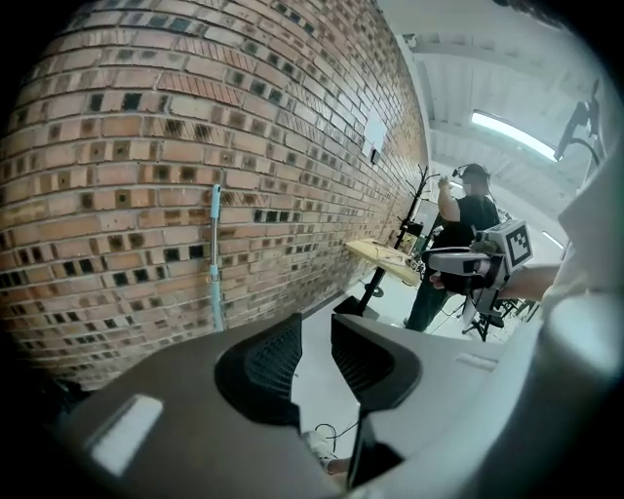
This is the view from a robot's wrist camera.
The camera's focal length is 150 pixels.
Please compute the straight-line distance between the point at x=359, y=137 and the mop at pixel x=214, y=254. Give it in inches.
approx 36.5 inches
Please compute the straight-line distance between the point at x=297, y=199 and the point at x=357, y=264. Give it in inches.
approx 50.0 inches
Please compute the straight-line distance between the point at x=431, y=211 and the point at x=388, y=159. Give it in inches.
approx 124.4 inches
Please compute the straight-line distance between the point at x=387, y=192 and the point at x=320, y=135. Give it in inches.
approx 44.4 inches
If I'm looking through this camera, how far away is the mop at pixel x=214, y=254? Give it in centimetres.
About 43.6 centimetres from the camera.
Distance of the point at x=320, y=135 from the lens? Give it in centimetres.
Approximately 54.6 centimetres.
